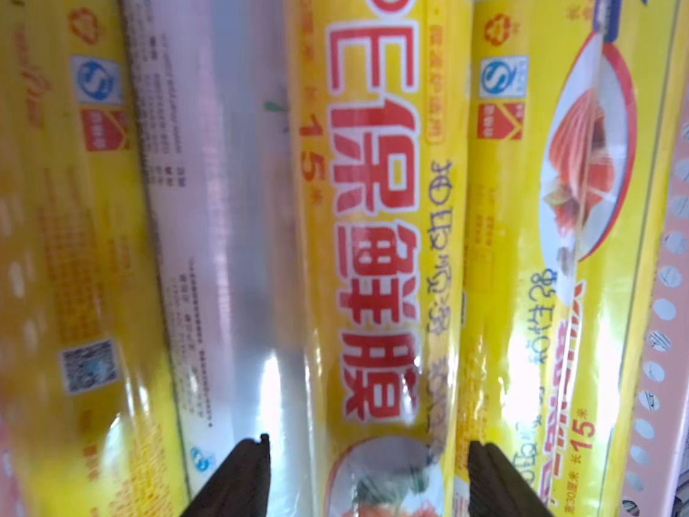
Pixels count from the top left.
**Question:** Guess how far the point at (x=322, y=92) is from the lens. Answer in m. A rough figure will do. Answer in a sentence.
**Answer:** The range from the camera to the point at (x=322, y=92) is 0.08 meters.

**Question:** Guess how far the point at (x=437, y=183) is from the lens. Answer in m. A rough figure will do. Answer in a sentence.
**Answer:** The range from the camera to the point at (x=437, y=183) is 0.08 meters.

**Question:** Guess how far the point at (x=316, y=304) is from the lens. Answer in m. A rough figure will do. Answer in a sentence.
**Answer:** The range from the camera to the point at (x=316, y=304) is 0.09 meters.

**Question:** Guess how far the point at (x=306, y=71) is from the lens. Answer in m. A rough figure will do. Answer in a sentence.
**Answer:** The range from the camera to the point at (x=306, y=71) is 0.08 meters.

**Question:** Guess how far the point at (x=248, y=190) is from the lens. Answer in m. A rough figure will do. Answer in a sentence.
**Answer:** The range from the camera to the point at (x=248, y=190) is 0.10 meters.

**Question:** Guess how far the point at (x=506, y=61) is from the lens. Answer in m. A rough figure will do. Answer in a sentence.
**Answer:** The range from the camera to the point at (x=506, y=61) is 0.09 meters.

